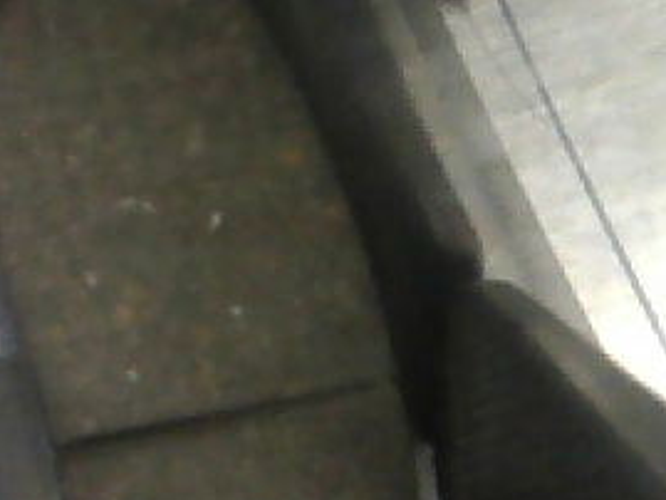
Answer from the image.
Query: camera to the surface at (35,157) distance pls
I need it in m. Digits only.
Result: 0.117
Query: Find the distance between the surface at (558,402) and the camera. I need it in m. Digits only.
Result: 0.102
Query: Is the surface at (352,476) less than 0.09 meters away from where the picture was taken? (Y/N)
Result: N
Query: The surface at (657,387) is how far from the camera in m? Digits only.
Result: 0.150
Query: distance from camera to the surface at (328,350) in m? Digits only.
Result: 0.127
